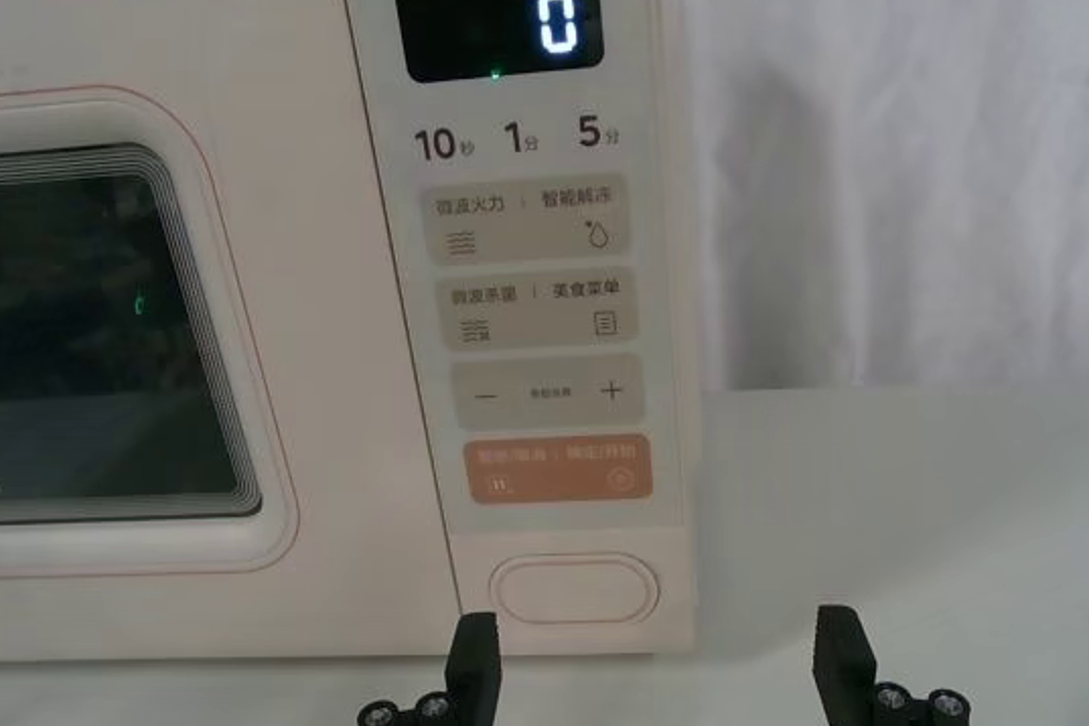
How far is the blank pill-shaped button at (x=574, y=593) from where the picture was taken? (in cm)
~27.1 centimeters
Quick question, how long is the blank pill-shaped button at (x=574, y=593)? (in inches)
~2.2 inches
